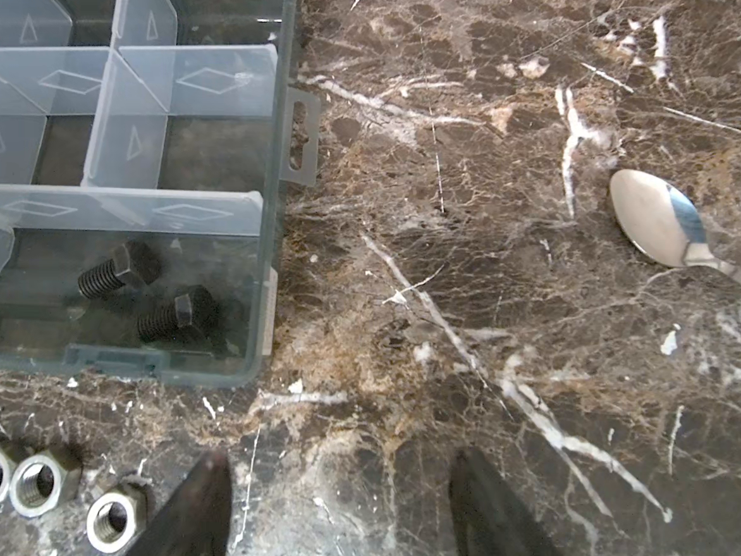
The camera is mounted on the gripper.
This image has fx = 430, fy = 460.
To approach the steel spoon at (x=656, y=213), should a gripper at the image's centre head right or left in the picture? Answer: Right.
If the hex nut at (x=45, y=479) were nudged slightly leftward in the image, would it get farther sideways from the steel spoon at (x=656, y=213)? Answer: Yes.
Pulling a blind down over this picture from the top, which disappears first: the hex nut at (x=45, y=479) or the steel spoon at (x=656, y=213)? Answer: The steel spoon.
